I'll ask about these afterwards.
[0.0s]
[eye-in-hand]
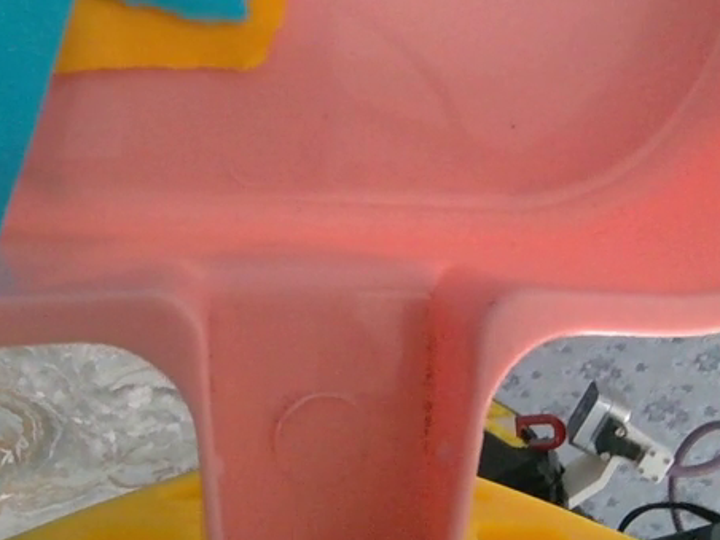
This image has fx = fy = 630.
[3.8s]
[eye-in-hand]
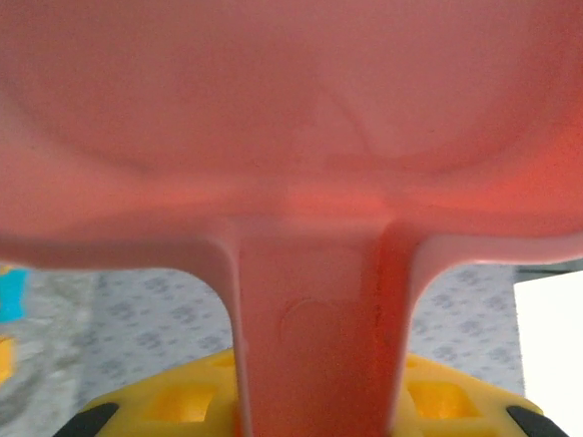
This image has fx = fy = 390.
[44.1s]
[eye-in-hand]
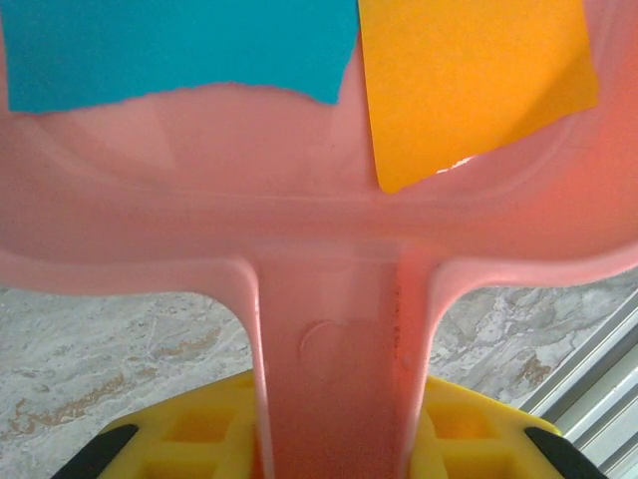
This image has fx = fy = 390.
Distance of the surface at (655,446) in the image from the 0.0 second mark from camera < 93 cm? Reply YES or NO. YES
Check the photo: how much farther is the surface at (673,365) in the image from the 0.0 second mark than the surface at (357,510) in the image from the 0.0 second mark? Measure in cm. 69.3 cm
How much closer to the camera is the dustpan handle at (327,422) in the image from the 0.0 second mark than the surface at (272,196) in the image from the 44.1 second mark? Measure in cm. 2.3 cm
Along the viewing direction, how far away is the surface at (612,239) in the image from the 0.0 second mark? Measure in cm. 7.5 cm
